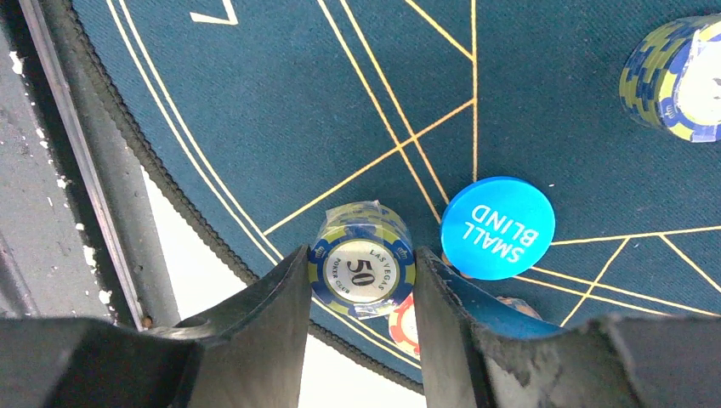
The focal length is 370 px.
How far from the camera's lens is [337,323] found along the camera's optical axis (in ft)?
0.633

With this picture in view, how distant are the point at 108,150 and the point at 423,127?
14.3 cm

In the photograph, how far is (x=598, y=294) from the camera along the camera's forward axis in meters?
0.182

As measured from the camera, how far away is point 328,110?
148 millimetres

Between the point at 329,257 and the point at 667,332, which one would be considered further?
the point at 329,257

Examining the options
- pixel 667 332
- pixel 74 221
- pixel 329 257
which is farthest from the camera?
pixel 74 221

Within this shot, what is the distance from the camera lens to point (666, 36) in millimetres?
126

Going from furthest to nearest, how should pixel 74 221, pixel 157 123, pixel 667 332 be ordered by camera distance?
pixel 74 221 → pixel 157 123 → pixel 667 332

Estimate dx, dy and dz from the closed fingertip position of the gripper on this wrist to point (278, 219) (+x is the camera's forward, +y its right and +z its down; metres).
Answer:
(0.019, -0.038, -0.013)

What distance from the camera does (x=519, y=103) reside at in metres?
0.146

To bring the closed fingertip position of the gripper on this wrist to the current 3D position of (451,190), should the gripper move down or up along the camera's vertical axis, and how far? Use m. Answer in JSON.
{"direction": "up", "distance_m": 0.026}

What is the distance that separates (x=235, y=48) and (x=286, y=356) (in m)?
0.117

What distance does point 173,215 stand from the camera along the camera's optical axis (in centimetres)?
17.2

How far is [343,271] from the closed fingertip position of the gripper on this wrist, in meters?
0.019

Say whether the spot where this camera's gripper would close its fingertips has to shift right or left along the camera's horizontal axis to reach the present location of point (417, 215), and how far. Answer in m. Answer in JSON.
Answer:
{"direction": "right", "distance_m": 0.025}

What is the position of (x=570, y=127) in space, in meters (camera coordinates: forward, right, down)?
(0.149, 0.084, -0.033)

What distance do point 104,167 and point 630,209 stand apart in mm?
242

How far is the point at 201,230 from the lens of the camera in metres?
0.171

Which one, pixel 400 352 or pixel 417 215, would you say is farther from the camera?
pixel 400 352

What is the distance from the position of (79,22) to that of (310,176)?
0.103 meters

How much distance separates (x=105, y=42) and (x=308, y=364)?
14.0 centimetres

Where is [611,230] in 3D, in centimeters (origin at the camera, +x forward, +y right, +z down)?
(16.8, 11.4, 1.0)

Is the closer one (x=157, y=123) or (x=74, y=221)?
(x=157, y=123)

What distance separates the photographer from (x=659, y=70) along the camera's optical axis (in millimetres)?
122

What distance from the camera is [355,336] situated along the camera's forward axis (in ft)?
0.643

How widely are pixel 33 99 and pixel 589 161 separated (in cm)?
23.6

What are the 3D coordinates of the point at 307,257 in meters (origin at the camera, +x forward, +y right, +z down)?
(0.127, -0.020, 0.017)
